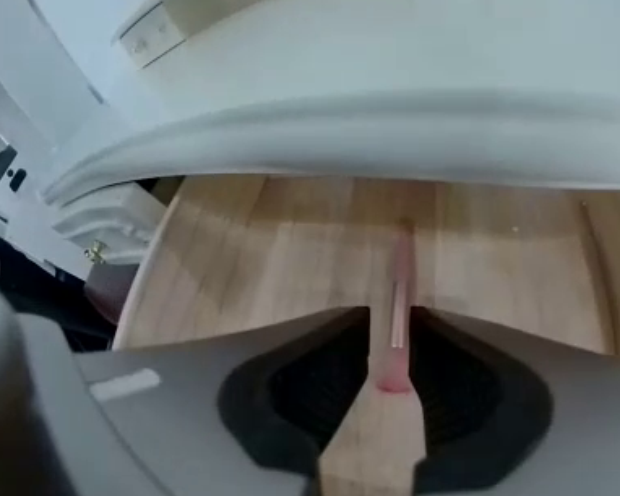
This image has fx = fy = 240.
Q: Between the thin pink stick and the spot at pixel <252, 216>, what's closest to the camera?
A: thin pink stick
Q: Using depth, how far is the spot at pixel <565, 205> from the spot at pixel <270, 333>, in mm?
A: 213
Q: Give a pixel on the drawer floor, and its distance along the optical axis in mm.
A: <262, 256>, 232 mm
